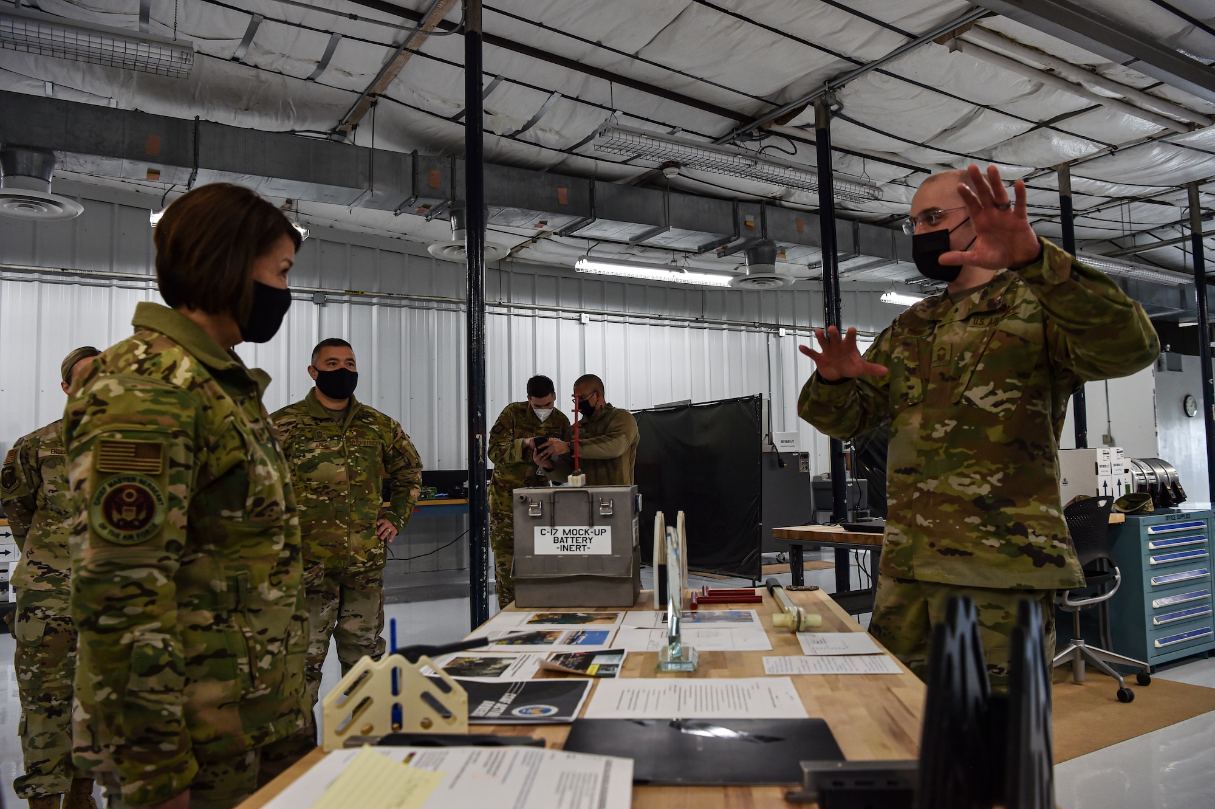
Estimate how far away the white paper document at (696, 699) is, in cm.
114.6
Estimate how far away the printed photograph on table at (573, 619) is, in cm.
182.3
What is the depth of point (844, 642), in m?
1.501
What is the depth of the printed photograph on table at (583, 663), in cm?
136.6
